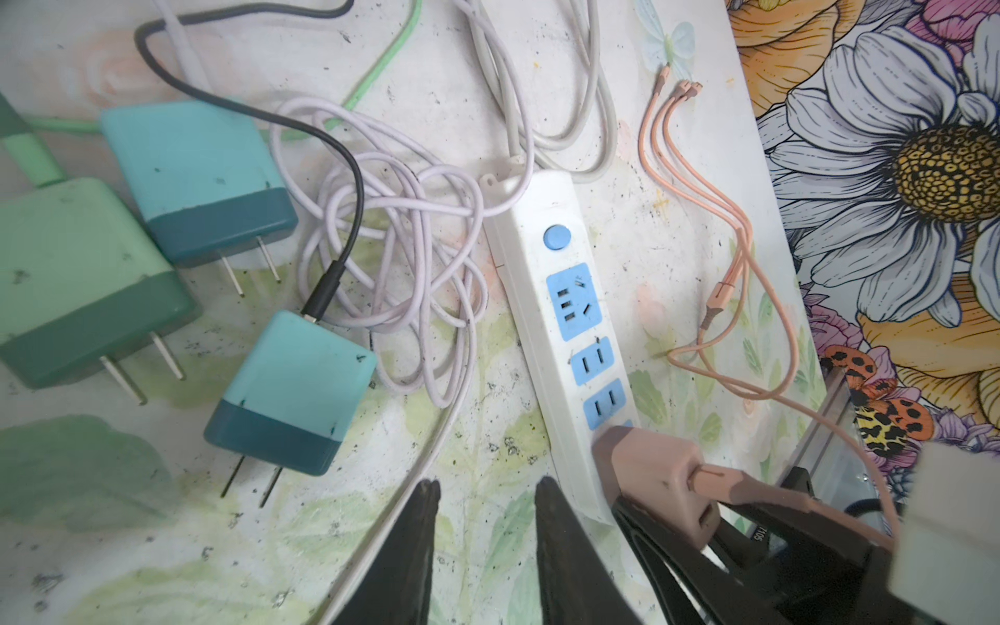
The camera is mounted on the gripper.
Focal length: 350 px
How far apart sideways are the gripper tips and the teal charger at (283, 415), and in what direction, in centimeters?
left 6.8 cm

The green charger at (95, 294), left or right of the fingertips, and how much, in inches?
left 4.3 in

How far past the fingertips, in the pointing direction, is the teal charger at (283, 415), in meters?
around 0.029 m

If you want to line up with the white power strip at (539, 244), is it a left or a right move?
right

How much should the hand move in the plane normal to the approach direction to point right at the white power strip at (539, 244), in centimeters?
right 3.0 cm, up 2.9 cm

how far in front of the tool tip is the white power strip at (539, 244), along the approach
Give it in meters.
around 0.118 m

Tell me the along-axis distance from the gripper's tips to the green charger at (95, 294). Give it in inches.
around 1.2 in

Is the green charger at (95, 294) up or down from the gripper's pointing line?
up

